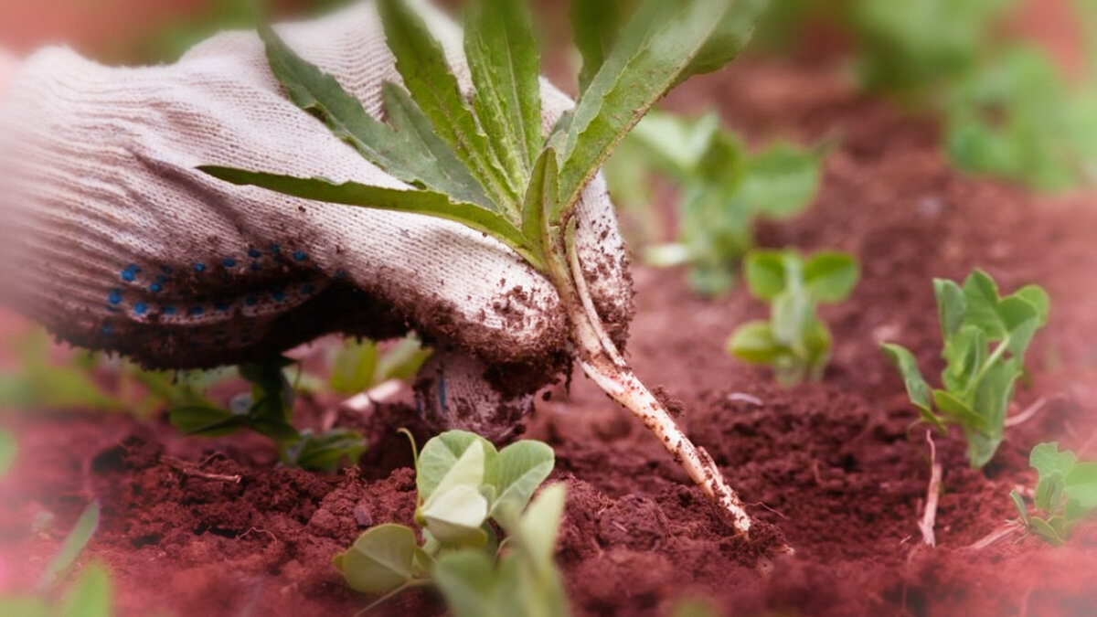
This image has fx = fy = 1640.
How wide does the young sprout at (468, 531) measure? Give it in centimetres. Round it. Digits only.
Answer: 5
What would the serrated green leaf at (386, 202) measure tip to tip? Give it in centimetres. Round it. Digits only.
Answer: 8
